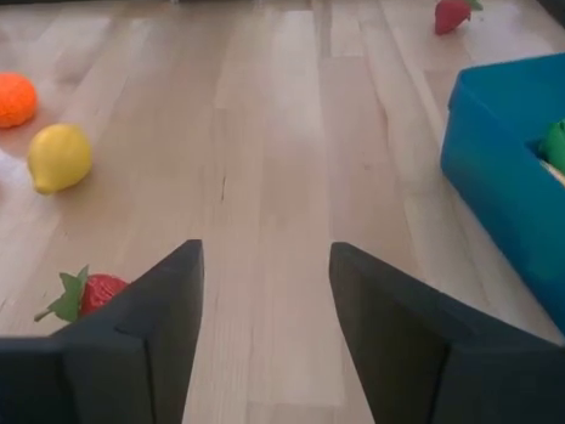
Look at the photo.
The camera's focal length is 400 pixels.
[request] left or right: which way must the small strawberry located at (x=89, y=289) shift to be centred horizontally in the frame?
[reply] right
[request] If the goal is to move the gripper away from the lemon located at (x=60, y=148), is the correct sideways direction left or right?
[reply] right
